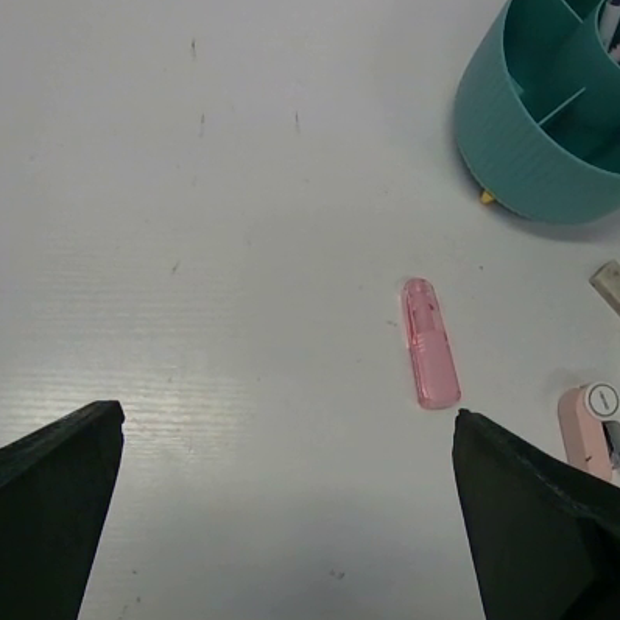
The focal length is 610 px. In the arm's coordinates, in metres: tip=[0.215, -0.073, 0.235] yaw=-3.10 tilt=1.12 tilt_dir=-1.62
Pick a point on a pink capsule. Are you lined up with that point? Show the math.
Pink capsule: pixel (432, 343)
Where the gripper would land, going straight down: (230, 463)
Offset right in the picture ≈ 0.123 m
Offset up in the picture ≈ 0.076 m
Picture right, in the arm's axes = (cos(yaw), sin(yaw)) = (cos(-3.10), sin(-3.10)) = (-0.999, -0.042)
Picture up, in the arm's axes = (-sin(yaw), cos(yaw)) = (0.042, -0.999)
Move = offset right × picture right + offset up × picture up = 0.123 × (-0.999, -0.042) + 0.076 × (0.042, -0.999) = (-0.120, -0.081) m
Target = tip + move = (0.215, -0.073) + (-0.120, -0.081) = (0.095, -0.154) m
Length of the move = √((-0.120)² + (-0.081)²) = 0.145 m
Lined up (within 0.02 m)? 0.145 ≥ 0.02, so no
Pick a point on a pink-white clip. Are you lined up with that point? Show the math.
Pink-white clip: pixel (589, 429)
Where the gripper would land, going straight down: (230, 463)
Offset right in the picture ≈ 0.221 m
Offset up in the picture ≈ 0.023 m
Picture right, in the arm's axes = (cos(yaw), sin(yaw)) = (cos(-3.10), sin(-3.10)) = (-0.999, -0.042)
Picture up, in the arm's axes = (-sin(yaw), cos(yaw)) = (0.042, -0.999)
Move = offset right × picture right + offset up × picture up = 0.221 × (-0.999, -0.042) + 0.023 × (0.042, -0.999) = (-0.220, -0.032) m
Target = tip + move = (0.215, -0.073) + (-0.220, -0.032) = (-0.005, -0.105) m
Length of the move = √((-0.220)² + (-0.032)²) = 0.222 m
Lined up (within 0.02 m)? 0.222 ≥ 0.02, so no
